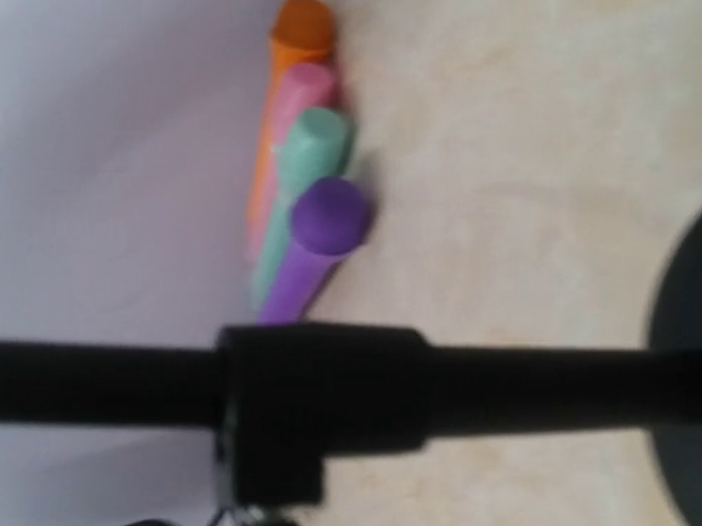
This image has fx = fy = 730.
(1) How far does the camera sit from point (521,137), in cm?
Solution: 30 cm.
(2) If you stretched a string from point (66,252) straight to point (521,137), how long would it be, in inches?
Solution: 21 in.
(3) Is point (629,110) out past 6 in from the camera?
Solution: Yes.
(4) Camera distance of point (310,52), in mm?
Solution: 538 mm.
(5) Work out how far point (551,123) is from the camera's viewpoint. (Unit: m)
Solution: 0.28 m.
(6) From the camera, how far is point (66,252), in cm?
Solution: 70 cm.
